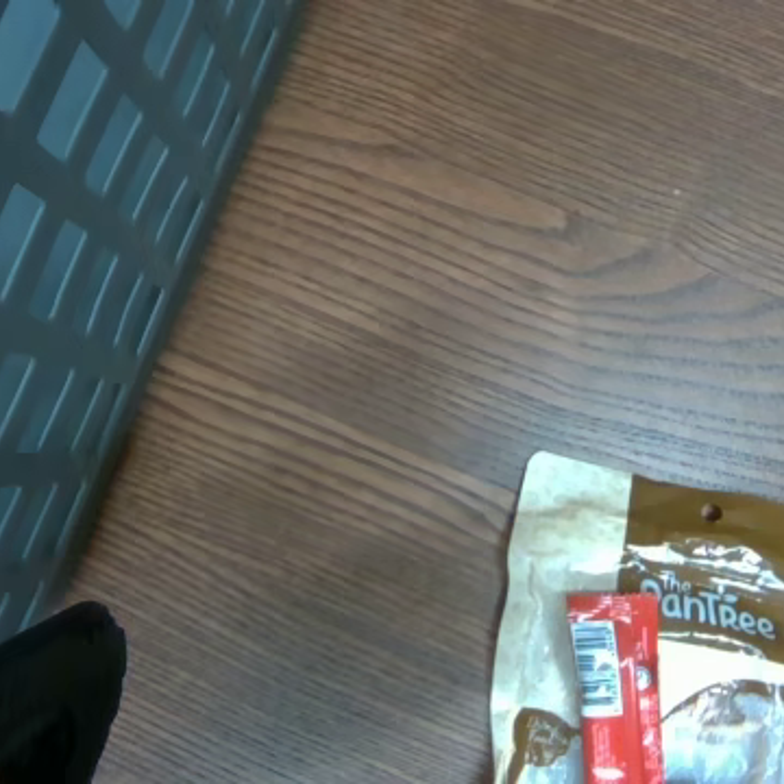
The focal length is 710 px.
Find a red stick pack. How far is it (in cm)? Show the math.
Location: (610, 617)
Edge pixels: (580, 690), (656, 688)
Size in the image = √((656 − 580)² + (690 − 688)²) = 76 px
Real size ≈ 2.8 cm
Distance = focal length × real size / size in the image = 710 × 2.8 / 76 = 26.2 cm
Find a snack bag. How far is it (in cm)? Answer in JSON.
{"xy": [767, 576], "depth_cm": 27.7}
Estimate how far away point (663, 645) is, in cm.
26.2
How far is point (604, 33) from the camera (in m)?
0.322
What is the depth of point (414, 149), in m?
0.312
